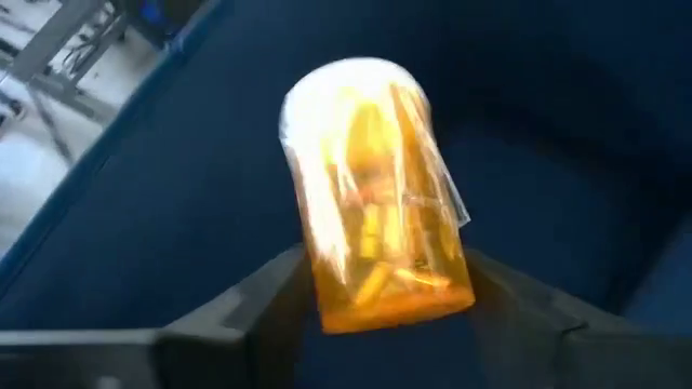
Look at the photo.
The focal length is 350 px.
[request] I'm curious how wide the orange pill bottle is. Tell me briefly.
[reply] It's about 43 millimeters across.
[request] how big is the orange pill bottle lengthwise
Tell me briefly.
[reply] It's about 77 millimeters long.
[request] Let me know the depth of the orange pill bottle. Tell me briefly.
[reply] Close to 91 millimeters.
